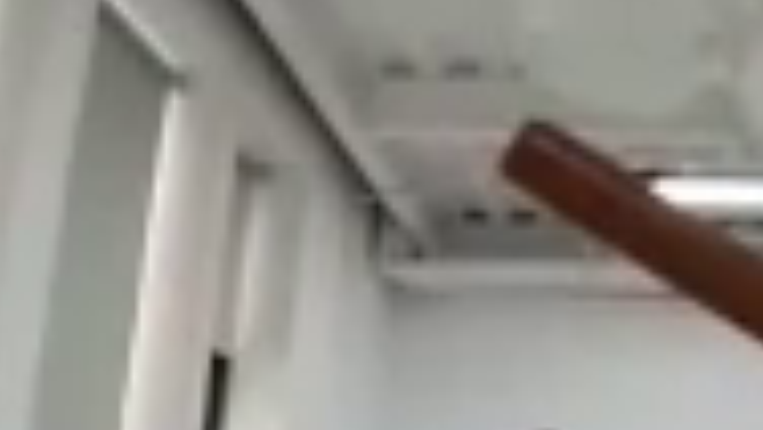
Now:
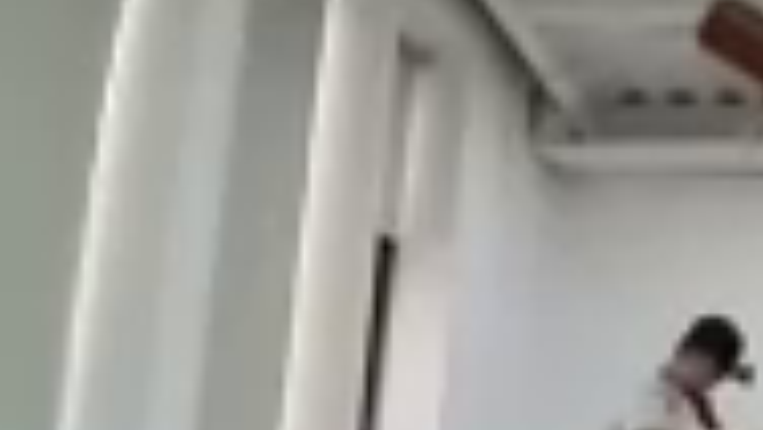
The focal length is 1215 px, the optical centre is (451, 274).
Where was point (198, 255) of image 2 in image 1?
[20, 372]
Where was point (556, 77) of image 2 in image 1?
[396, 194]
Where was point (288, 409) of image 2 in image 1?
out of view
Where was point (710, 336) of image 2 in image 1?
out of view
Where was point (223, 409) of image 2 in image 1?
out of view
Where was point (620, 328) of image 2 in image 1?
out of view
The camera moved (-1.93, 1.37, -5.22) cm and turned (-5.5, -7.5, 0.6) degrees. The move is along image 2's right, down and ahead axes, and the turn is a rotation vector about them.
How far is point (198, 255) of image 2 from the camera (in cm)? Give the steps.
Same point in image 1: (20, 372)
Lens distortion: too large to triangulate
Depth ≈ 258.5 cm
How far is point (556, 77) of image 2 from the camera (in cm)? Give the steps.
Same point in image 1: (396, 194)
Lens distortion: small
Without the rotation = (396, 194) rotated by (5.5, 7.5, -0.6) degrees = (554, 75)
Shift in x = 554 − 556 = -2 px, too small to triangulate
Depth ≈ 435.5 cm
